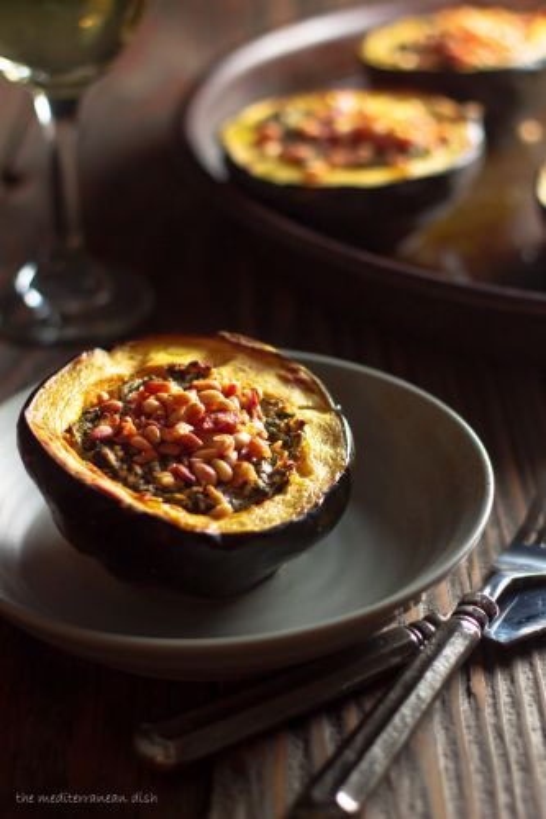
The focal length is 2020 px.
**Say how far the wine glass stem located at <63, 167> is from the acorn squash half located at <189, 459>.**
32.4 cm

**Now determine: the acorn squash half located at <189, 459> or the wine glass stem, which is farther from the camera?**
The wine glass stem

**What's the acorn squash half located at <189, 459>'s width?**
11.3 cm

